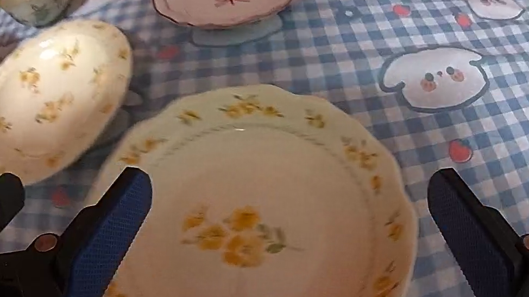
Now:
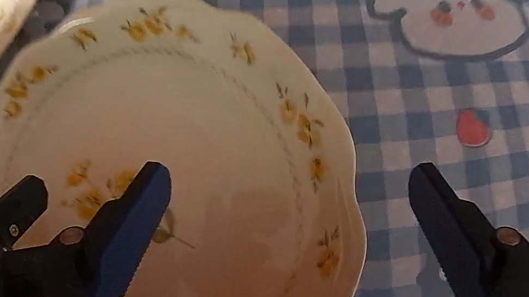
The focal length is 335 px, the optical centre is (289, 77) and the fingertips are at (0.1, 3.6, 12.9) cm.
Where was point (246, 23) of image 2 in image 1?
[316, 102]
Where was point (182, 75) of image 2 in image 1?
[272, 139]
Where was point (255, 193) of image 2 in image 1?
[337, 206]
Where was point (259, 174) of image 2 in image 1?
[338, 195]
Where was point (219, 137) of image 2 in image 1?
[306, 176]
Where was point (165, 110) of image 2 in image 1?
[262, 164]
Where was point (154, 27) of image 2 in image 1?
[247, 108]
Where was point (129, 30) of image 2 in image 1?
[226, 111]
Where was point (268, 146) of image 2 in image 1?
[339, 177]
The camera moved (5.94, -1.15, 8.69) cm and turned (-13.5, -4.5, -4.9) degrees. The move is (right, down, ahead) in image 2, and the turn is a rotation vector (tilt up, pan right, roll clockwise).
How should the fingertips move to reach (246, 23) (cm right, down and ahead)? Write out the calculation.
In image 1: (316, 102)
Lens distortion: small
Corrected for the turn = (316, 102) rotated by (13.5, 4.5, 4.9) degrees = (344, 26)
Shift in x = 344 − 246 = 98 px
Pixels from centre = 344 − 289 = 55 px
Depth = (focal length × move right − pixels from centre × move ahead) / shift = (335 × 5.94 − 55 × 8.69) / 98 = (1989.9 − 477.95) / 98 = 1511.95 / 98 = 15.4 cm
Right of the camera = (x − centre x) × depth / focal length = (246 − 289) × 15.4 / 335 = -2.0 cm
Down from the camera = (y − centre y) × depth / focal length = (23 − 77) × 15.4 / 335 = -2.5 cm
From the fingertips = (right, down, depth) − fingertips = (-2.0, -2.5, 15.4) − (0.1, 3.6, 12.9) = (-2.1, -6.1, 2.5) cm
Would closing now pinch that exact spot? no
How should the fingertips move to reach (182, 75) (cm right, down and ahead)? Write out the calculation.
In image 1: (272, 139)
Lens distortion: small
Corrected for the turn = (272, 139) rotated by (13.5, 4.5, 4.9) degrees = (297, 59)
Shift in x = 297 − 182 = 115 px
Pixels from centre = 297 − 289 = 8 px
Depth = (focal length × move right − pixels from centre × move ahead) / shift = (335 × 5.94 − 8 × 8.69) / 115 = (1989.9 − 69.52) / 115 = 1920.38 / 115 = 16.7 cm
Right of the camera ≈ -5.5 cm
Down from the camera ≈ -0.1 cm
From the fingertips = (right, down, depth) − fingertips = (-5.5, -0.1, 16.7) − (0.1, 3.6, 12.9) = (-5.6, -3.7, 3.8) cm
Would closing now pinch that exact spot? no
